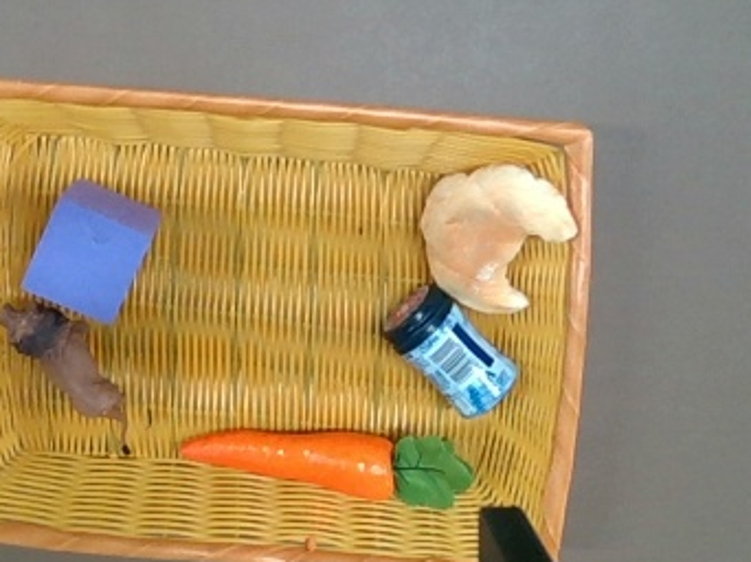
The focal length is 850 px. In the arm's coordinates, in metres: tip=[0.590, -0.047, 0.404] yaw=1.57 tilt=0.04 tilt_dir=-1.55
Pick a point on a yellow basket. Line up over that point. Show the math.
Yellow basket: at (286, 251)
Spot straight below the gripper: (287, 231)
Error right in the picture: about -0.001 m
Error up in the picture: about -0.013 m
Picture right, in the arm's axes = (cos(yaw), sin(yaw)) = (cos(1.57), sin(1.57)) = (0.001, 1.000)
Picture up, in the arm's axes = (-sin(yaw), cos(yaw)) = (-1.000, 0.001)
Move = error right * picture right + error up * picture up = -0.001 * (0.001, 1.000) + (-0.013) * (-1.000, 0.001) = (0.013, -0.001) m
New position = tip + move = (0.590, -0.047) + (0.013, -0.001) = (0.603, -0.048) m
Length of the move = sqrt(0.013^2 + (-0.001)^2) = 0.013 m
Already lined up (within 0.02 m)? 0.013 < 0.02, so yes
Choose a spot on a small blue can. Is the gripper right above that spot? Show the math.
Small blue can: at (431, 330)
Spot straight below the gripper: (287, 231)
Error right in the picture: about 0.089 m
Error up in the picture: about -0.056 m
Picture right, in the arm's axes = (cos(yaw), sin(yaw)) = (cos(1.57), sin(1.57)) = (0.001, 1.000)
Picture up, in the arm's axes = (-sin(yaw), cos(yaw)) = (-1.000, 0.001)
Move = error right * picture right + error up * picture up = 0.089 * (0.001, 1.000) + (-0.056) * (-1.000, 0.001) = (0.056, 0.089) m
New position = tip + move = (0.590, -0.047) + (0.056, 0.089) = (0.646, 0.042) m
Length of the move = sqrt(0.056^2 + 0.089^2) = 0.105 m
Lined up (within 0.02 m)? 0.105 >= 0.02, so no
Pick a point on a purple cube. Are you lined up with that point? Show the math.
Purple cube: at (99, 231)
Spot straight below the gripper: (287, 231)
Error right in the picture: about -0.108 m
Error up in the picture: about 0.010 m
Picture right, in the arm's axes = (cos(yaw), sin(yaw)) = (cos(1.57), sin(1.57)) = (0.001, 1.000)
Picture up, in the arm's axes = (-sin(yaw), cos(yaw)) = (-1.000, 0.001)
Move = error right * picture right + error up * picture up = -0.108 * (0.001, 1.000) + 0.010 * (-1.000, 0.001) = (-0.010, -0.108) m
New position = tip + move = (0.590, -0.047) + (-0.010, -0.108) = (0.580, -0.155) m
Length of the move = sqrt((-0.010)^2 + (-0.108)^2) = 0.108 m
Lined up (within 0.02 m)? 0.108 >= 0.02, so no
